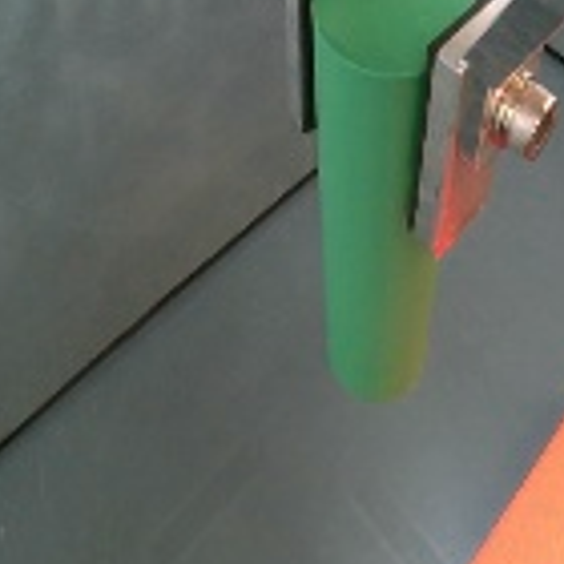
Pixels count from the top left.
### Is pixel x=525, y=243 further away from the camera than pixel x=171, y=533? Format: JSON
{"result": true}

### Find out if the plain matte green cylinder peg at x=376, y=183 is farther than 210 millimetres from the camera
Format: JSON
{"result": false}

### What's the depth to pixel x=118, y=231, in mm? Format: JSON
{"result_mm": 441}

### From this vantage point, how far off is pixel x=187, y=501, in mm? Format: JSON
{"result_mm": 394}

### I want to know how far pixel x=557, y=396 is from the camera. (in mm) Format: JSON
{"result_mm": 415}

